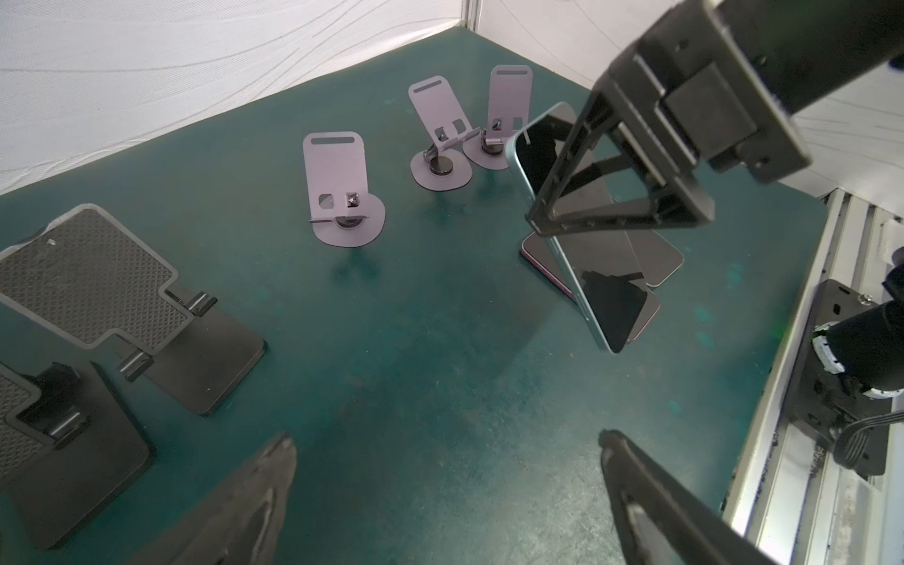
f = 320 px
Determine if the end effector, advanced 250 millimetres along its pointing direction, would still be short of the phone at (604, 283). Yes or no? No.
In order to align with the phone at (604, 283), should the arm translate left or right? Right.
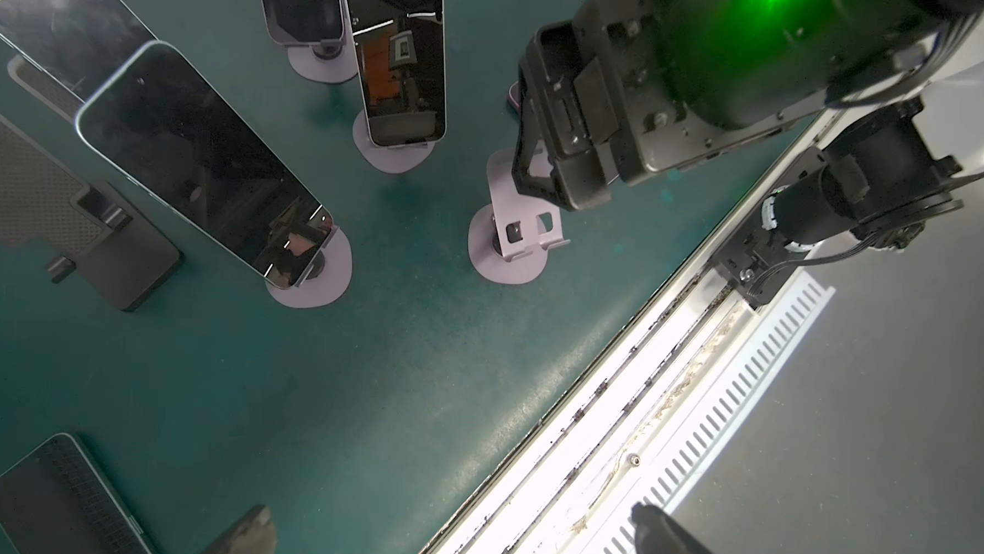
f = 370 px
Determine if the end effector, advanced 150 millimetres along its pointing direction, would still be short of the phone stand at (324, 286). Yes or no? Yes.
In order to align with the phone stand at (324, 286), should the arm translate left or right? Left.
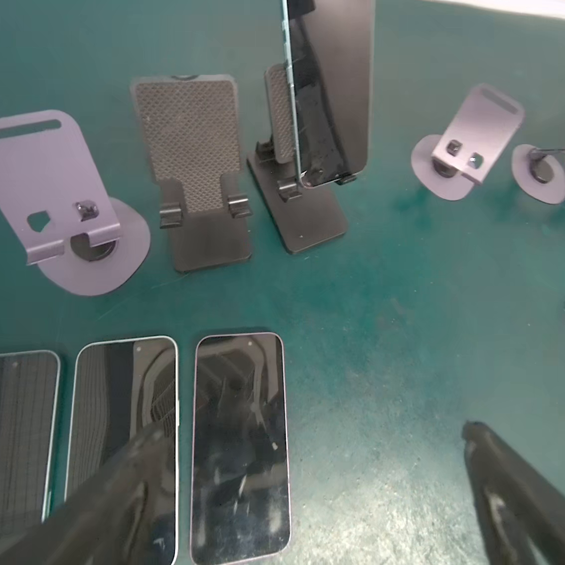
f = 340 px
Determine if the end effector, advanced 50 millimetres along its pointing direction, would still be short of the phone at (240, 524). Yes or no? Yes.
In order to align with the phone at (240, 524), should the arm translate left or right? Left.
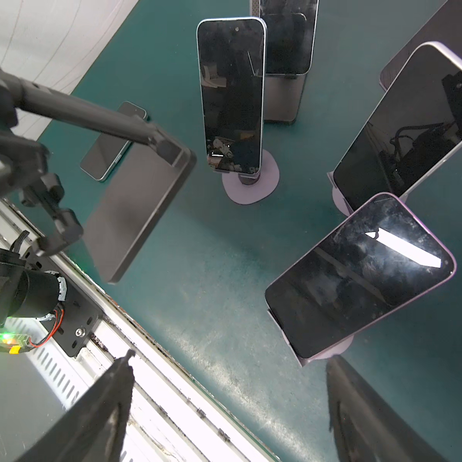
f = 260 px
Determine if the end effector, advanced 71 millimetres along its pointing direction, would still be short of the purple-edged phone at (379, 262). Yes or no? Yes.
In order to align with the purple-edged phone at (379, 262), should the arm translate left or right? Right.
